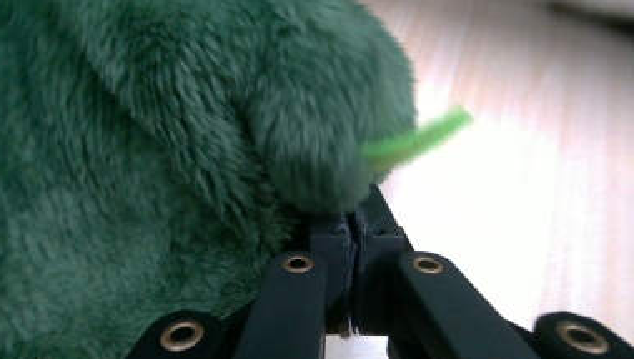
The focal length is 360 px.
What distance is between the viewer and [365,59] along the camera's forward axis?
0.08m

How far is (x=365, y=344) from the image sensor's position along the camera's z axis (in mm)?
110

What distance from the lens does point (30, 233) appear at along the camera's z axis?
3.53 inches

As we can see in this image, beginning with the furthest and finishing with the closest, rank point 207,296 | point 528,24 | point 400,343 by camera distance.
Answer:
1. point 528,24
2. point 207,296
3. point 400,343

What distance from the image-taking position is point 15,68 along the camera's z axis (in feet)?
0.30

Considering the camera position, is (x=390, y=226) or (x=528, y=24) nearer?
(x=390, y=226)

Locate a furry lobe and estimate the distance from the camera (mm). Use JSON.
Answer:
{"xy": [321, 110], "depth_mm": 80}

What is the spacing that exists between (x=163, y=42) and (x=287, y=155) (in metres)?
0.04

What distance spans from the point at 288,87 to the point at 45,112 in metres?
0.07

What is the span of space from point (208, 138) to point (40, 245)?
0.176 ft

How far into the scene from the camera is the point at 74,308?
0.09 metres

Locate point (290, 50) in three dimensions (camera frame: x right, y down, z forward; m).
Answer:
(-0.006, -0.028, 0.080)

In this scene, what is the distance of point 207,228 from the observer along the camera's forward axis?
0.09 meters

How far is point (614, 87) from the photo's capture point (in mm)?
185

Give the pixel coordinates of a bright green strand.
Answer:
(416,135)

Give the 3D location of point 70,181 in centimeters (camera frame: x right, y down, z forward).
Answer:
(-6.4, 0.1, 9.2)

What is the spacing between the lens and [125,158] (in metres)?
0.09

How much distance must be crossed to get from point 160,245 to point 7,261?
0.119 ft

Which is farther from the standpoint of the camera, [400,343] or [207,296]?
[207,296]
